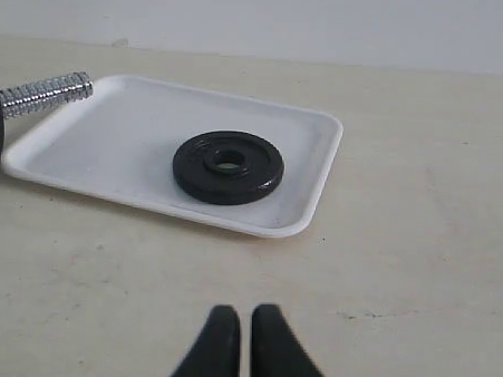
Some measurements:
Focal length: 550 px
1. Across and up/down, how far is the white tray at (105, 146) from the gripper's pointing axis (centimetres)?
Move 12.7 centimetres to the left and 6.0 centimetres down.
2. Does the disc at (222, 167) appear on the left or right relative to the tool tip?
It's left for the disc at (222, 167).
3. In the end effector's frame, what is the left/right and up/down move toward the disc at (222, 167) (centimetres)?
The alignment correction needed for the disc at (222, 167) in the tool frame is 2.2 centimetres to the left and 6.9 centimetres down.
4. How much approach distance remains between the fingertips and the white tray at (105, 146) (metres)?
0.376 metres ahead.
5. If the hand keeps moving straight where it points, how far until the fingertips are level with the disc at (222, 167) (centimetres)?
34.1 centimetres along the approach axis.
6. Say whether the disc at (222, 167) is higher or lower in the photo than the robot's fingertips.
In the photo, the disc at (222, 167) appears higher than the robot's fingertips.
